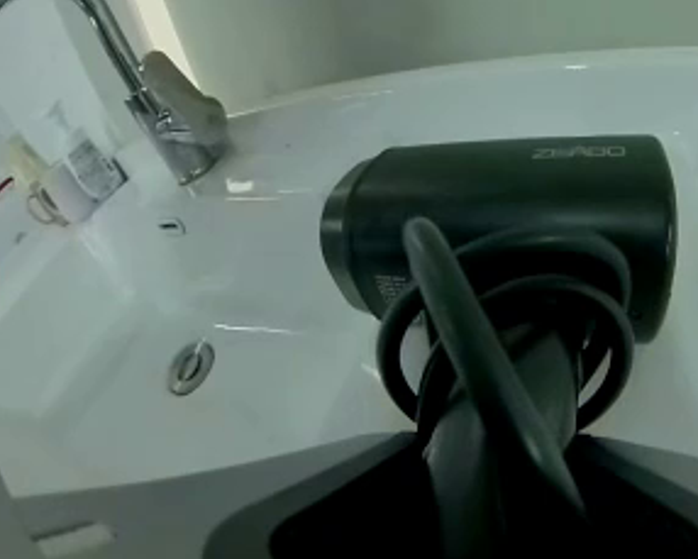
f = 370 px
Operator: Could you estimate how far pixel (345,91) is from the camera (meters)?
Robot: About 0.303 meters.
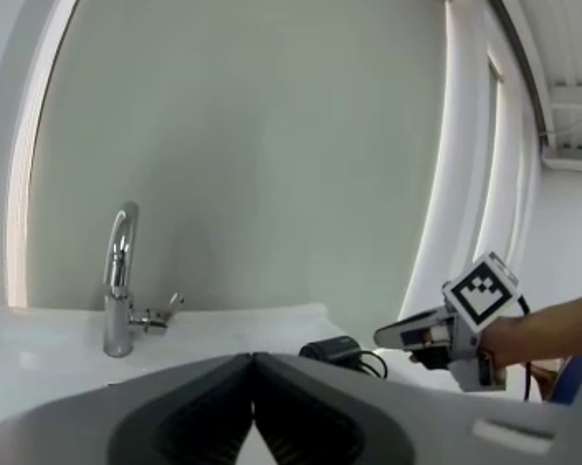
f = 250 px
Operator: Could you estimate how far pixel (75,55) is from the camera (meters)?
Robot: About 0.328 meters.
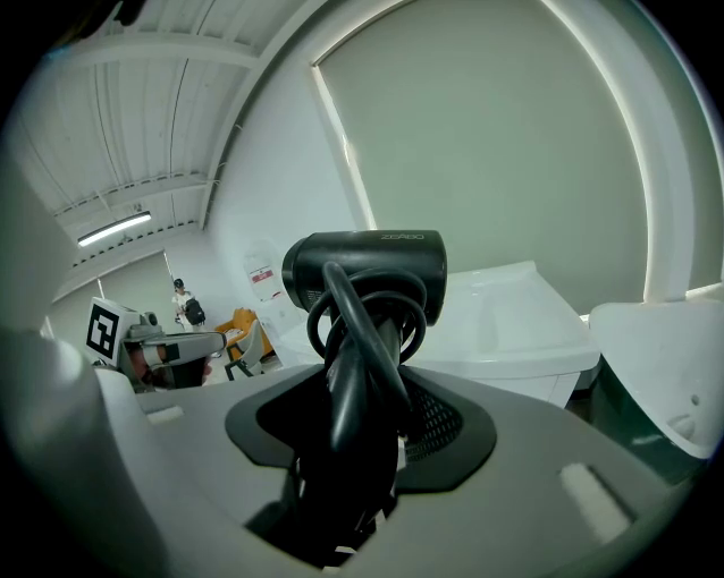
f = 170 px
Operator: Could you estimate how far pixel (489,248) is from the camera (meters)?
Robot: About 0.676 meters.
